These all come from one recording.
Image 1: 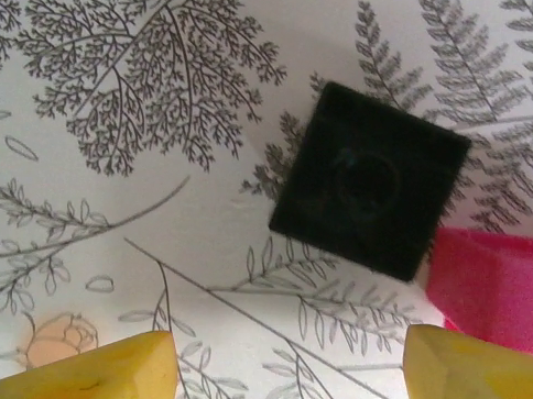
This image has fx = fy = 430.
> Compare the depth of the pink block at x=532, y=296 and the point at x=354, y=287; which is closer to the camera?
The pink block at x=532, y=296
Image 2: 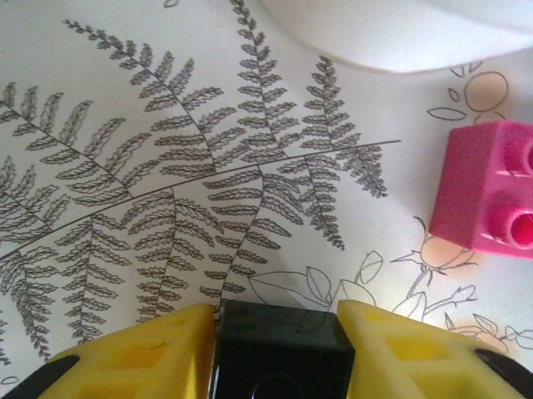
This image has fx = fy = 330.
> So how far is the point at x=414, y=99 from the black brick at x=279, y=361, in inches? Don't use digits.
Three inches
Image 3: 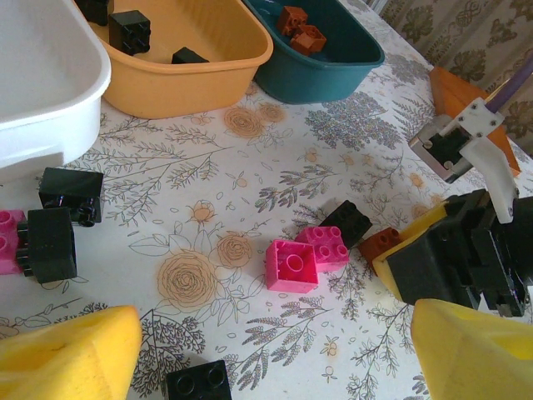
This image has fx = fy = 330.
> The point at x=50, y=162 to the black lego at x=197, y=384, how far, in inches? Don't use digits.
Six inches
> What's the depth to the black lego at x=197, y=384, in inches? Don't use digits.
Seven inches
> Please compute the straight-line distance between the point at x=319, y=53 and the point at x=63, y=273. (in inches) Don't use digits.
Sixteen inches
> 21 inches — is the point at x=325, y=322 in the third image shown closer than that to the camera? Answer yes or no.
Yes
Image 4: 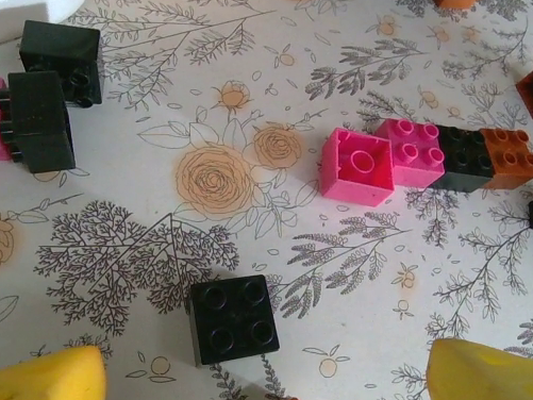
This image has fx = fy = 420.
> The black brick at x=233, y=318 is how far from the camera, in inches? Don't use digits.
Six inches
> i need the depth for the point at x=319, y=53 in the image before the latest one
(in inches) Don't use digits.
Eighteen inches
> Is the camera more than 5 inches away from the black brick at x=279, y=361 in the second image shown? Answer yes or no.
No
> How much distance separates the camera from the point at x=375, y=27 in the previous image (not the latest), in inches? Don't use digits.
Twenty-four inches
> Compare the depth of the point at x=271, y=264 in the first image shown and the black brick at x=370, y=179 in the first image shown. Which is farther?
The point at x=271, y=264 in the first image shown
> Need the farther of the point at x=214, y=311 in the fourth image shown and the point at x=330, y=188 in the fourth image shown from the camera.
The point at x=330, y=188 in the fourth image shown
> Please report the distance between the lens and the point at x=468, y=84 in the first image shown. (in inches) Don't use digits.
Four inches
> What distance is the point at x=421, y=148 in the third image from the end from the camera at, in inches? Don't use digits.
Four inches
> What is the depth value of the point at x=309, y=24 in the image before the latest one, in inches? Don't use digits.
Eighteen inches
